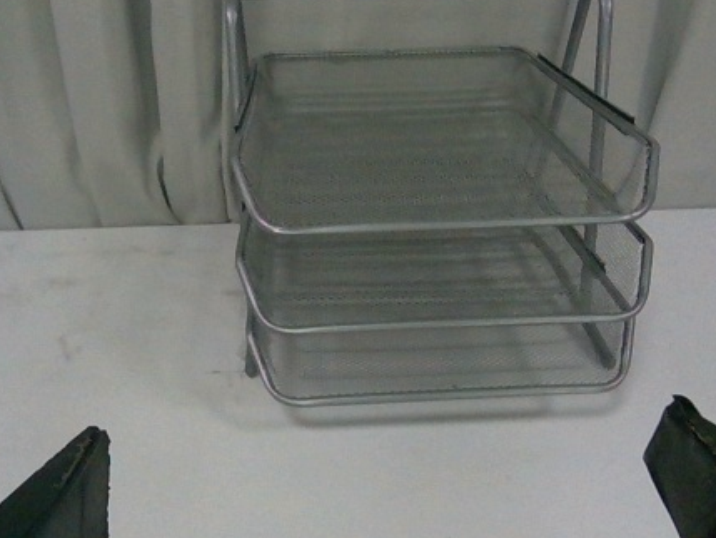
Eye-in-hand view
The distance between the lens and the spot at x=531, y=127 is 67 centimeters.
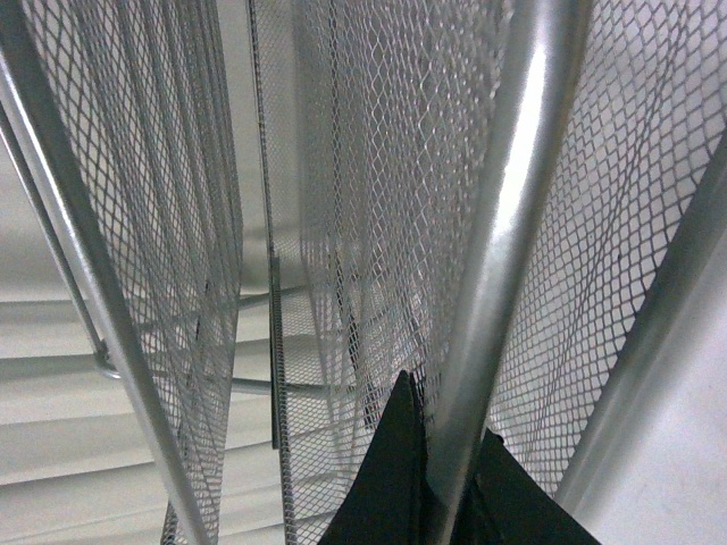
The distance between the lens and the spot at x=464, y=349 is 6 centimeters.
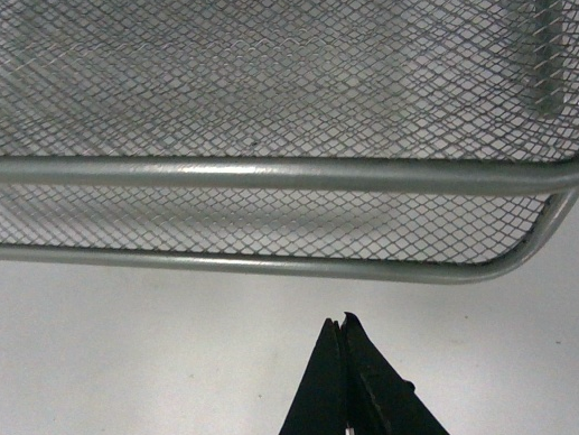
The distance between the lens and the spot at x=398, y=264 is 14 centimeters.
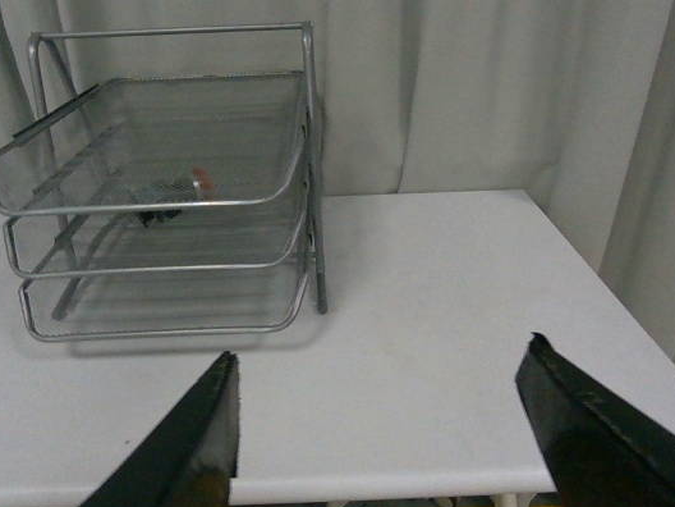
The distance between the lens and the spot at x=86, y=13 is 58 centimeters.
